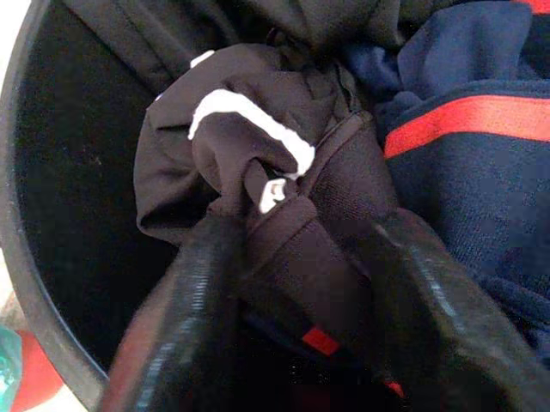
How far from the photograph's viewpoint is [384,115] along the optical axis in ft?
0.595

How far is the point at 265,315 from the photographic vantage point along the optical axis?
0.106 metres

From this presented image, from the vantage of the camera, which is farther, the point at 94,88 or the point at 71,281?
the point at 94,88

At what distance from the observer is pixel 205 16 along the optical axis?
19.8 centimetres

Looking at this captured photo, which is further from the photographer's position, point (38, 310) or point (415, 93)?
point (415, 93)

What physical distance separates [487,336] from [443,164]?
0.081 metres

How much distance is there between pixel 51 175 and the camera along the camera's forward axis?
154 mm

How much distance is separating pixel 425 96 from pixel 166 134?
0.120 meters

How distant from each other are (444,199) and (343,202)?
0.034 m

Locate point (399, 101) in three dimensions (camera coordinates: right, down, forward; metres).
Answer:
(0.057, -0.050, 0.167)

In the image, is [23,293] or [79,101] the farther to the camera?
[79,101]

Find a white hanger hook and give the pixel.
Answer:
(250, 110)

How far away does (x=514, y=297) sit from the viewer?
97 mm

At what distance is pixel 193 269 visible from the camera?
0.066 m

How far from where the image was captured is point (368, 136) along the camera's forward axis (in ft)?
0.493

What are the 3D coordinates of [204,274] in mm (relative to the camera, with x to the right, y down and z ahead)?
(-14, 13, 66)

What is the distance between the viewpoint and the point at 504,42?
0.142 meters

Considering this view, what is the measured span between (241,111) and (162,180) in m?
0.059
